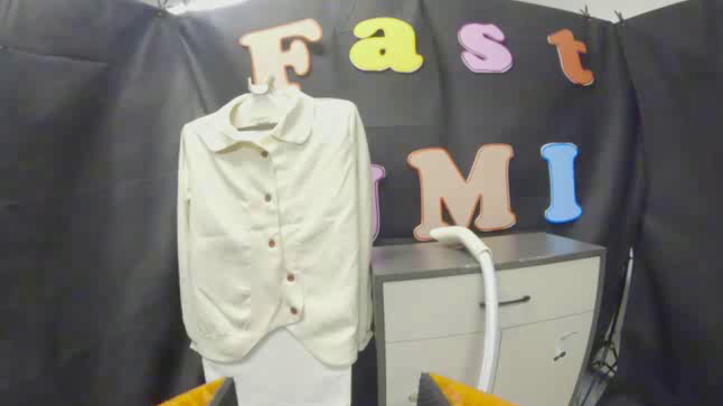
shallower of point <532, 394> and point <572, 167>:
point <532, 394>
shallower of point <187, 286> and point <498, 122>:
point <187, 286>
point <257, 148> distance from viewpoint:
70 cm
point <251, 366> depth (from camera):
67 cm
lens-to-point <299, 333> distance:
68 cm
